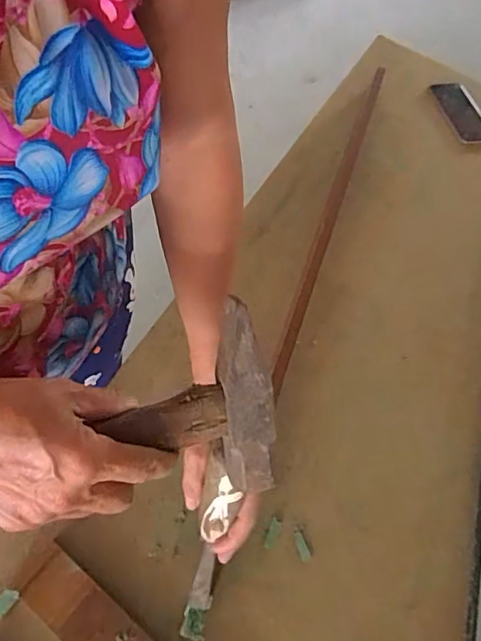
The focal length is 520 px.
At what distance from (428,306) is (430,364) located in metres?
0.10

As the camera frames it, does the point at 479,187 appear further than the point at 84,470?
Yes

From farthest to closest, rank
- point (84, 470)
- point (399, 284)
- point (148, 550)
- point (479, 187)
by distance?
point (479, 187) > point (399, 284) > point (148, 550) > point (84, 470)

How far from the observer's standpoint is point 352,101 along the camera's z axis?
0.94m

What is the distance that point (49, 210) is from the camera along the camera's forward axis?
24.0 cm

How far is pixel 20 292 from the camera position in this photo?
0.30 meters

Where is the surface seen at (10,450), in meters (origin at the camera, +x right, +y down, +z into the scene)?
(-0.123, 0.068, 0.269)

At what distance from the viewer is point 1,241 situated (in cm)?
23.2

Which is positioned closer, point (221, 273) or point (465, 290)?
point (221, 273)

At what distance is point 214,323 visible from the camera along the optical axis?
44.3 centimetres

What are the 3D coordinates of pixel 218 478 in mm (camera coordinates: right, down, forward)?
(-19, 119, 410)

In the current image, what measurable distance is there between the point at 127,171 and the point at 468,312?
66.6 centimetres

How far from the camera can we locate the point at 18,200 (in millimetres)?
226

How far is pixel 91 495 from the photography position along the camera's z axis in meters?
0.29

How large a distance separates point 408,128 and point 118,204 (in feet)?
2.74

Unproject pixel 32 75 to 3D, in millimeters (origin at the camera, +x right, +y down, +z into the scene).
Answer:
(-86, -101, 200)

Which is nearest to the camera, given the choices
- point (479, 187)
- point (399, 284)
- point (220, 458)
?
point (220, 458)

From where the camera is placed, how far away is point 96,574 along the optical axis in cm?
56.6

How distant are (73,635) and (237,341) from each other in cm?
40.0

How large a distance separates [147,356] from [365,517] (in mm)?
334

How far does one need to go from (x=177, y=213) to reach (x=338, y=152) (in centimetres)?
58.2

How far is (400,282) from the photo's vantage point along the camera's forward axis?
820mm
